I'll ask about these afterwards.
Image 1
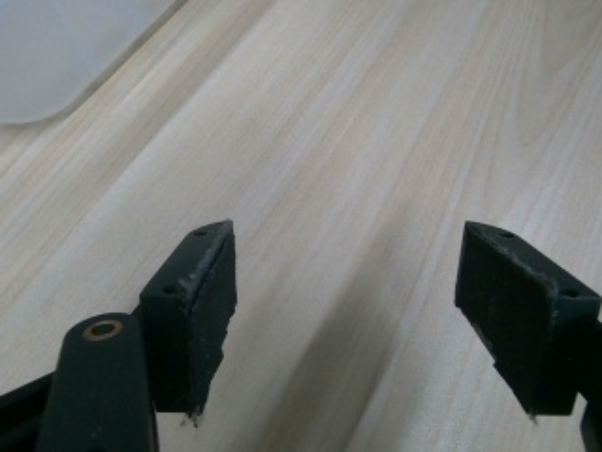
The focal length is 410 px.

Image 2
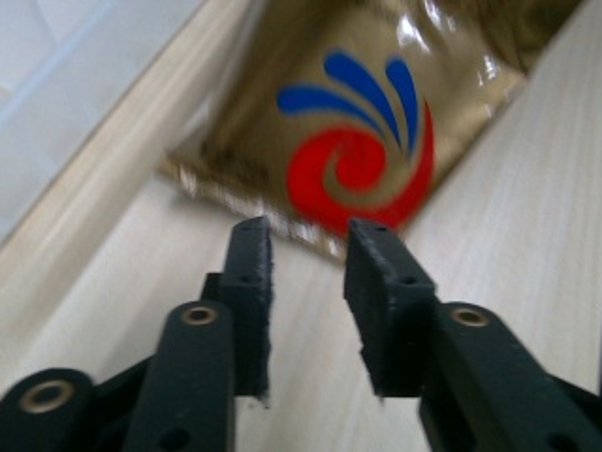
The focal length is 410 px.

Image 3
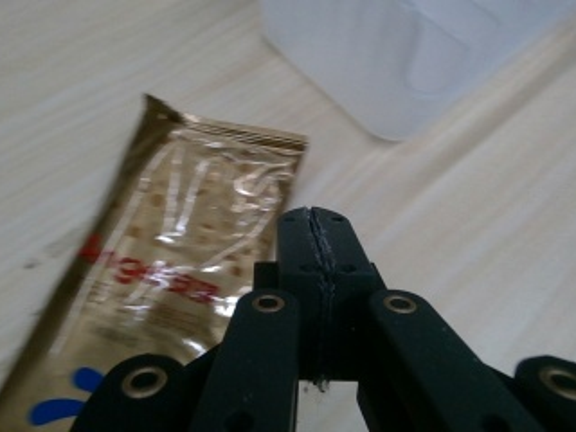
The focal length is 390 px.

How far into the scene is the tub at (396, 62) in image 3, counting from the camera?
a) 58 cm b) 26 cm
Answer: b
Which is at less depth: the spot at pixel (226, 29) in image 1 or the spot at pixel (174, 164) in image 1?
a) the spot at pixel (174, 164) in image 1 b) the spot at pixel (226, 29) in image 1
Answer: a
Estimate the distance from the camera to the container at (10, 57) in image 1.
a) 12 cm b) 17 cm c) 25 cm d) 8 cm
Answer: a
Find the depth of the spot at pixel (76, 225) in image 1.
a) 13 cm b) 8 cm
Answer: a
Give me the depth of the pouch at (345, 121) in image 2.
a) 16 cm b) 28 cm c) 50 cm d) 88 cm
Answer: a
